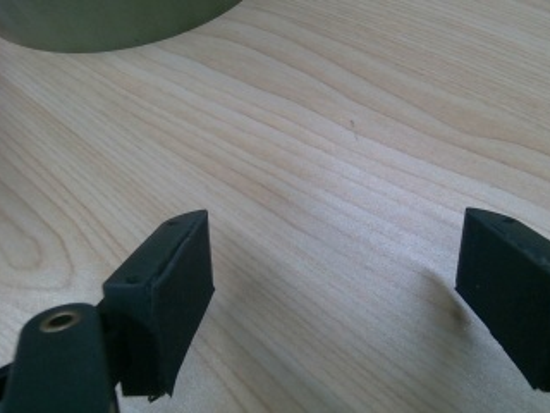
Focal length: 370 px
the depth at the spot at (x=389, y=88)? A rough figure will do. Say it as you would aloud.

fifteen centimetres

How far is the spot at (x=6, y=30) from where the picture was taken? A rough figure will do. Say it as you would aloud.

eighteen centimetres

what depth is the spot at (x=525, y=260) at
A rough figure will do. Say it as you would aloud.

seven centimetres

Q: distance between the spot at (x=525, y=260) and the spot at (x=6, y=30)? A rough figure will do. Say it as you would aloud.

twenty-two centimetres

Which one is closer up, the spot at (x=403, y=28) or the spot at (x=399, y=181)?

the spot at (x=399, y=181)

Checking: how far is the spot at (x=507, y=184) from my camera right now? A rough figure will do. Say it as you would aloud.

twelve centimetres

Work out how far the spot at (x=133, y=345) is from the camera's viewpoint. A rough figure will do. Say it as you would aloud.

seven centimetres

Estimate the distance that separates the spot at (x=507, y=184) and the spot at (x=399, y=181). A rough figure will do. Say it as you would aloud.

four centimetres

